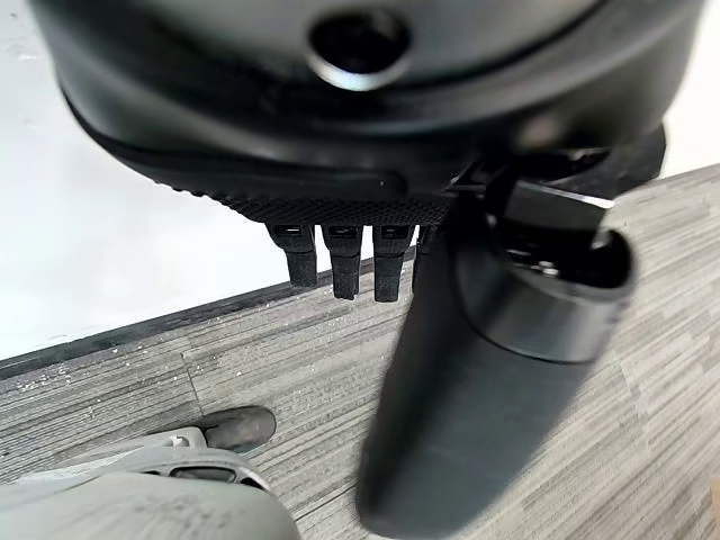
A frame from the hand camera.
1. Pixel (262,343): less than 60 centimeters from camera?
yes
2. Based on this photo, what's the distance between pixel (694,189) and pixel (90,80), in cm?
It comes to 147.8 centimeters.
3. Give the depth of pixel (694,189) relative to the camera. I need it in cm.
Approximately 106.3 centimeters.
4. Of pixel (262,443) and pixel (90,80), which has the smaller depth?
Pixel (90,80) is the nearer one.
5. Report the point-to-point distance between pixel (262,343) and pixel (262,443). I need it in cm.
Straight line: 14.1 centimeters.
